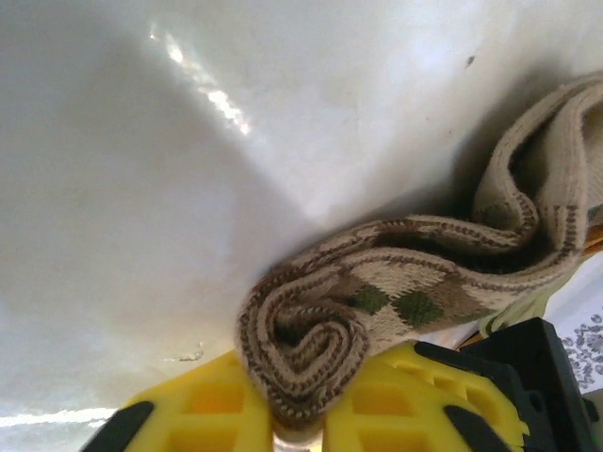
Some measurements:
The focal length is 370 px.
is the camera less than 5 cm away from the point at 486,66 no
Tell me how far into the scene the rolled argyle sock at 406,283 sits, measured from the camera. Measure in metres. The depth is 0.08 m.
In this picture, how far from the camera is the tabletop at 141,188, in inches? That's 2 in.
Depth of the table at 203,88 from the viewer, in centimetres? Looks like 4 cm.
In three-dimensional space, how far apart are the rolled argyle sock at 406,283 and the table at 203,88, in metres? Straight line: 0.06 m.
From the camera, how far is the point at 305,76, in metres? About 0.05 m from the camera.
